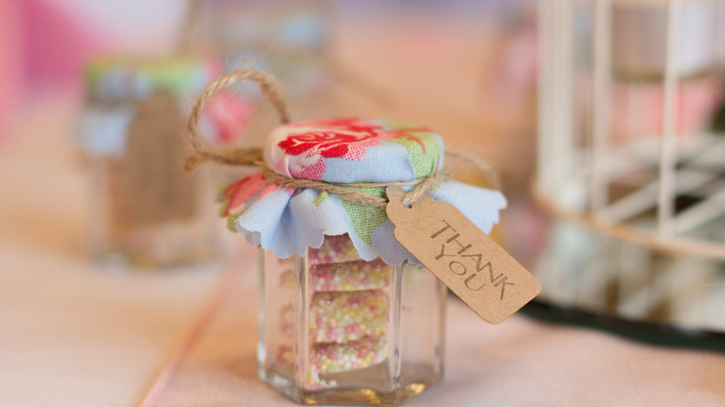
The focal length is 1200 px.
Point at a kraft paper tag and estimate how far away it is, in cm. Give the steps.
Pixel: (462, 256)
Edges: (388, 196), (521, 306)
Size in pixels = sqrt((521 - 388)^2 + (306 - 196)^2) = 173 px
Physical size: about 4.3 cm
Depth = focal length * physical size / size in pixels = 1200 * 4.3 / 173 = 29.8 cm
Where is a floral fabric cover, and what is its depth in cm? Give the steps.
Pixel: (344, 165)
Edges: (221, 199), (500, 193)
Size in pixels = sqrt((500 - 221)^2 + (199 - 193)^2) = 279 px
Physical size: about 7.0 cm
Depth = focal length * physical size / size in pixels = 1200 * 7.0 / 279 = 30.1 cm
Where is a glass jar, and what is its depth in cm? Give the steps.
Pixel: (345, 259)
Edges: (339, 120), (353, 401)
Size in pixels = sqrt((353 - 339)^2 + (401 - 120)^2) = 281 px
Physical size: about 7.3 cm
Depth = focal length * physical size / size in pixels = 1200 * 7.3 / 281 = 31.2 cm
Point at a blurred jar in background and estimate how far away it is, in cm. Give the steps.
Pixel: (148, 161)
Edges: (142, 59), (153, 267)
Size in pixels = sqrt((153 - 142)^2 + (267 - 59)^2) = 208 px
Physical size: about 7.4 cm
Depth = focal length * physical size / size in pixels = 1200 * 7.4 / 208 = 42.7 cm
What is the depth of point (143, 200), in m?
0.424
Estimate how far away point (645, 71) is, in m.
0.478
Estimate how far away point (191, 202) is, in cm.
43.2
